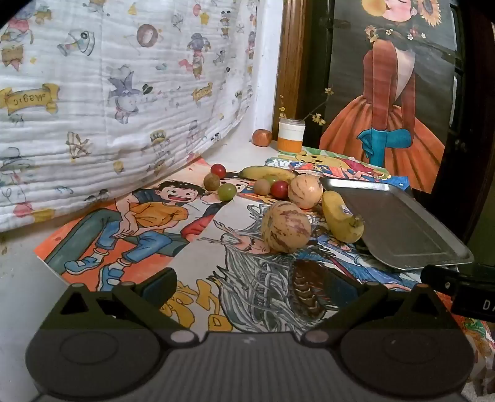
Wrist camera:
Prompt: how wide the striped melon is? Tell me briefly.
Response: Around 5 cm, I'd say.

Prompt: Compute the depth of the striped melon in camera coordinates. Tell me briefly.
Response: About 21 cm.

